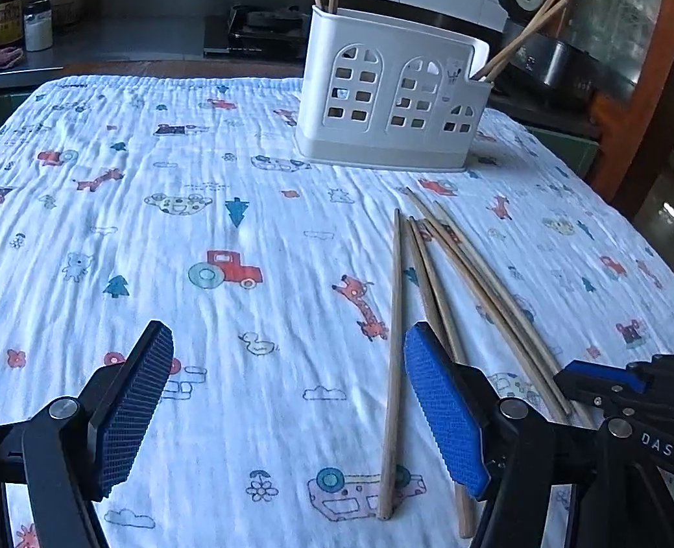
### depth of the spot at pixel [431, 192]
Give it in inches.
I'd say 14.9 in.

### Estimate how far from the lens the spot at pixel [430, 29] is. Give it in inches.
13.9 in, roughly.

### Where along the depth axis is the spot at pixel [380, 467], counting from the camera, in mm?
178 mm.

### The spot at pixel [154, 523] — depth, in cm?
Close to 13.2 cm.

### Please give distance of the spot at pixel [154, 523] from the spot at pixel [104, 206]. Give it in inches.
Roughly 8.9 in in a straight line.

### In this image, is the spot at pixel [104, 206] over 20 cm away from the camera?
yep

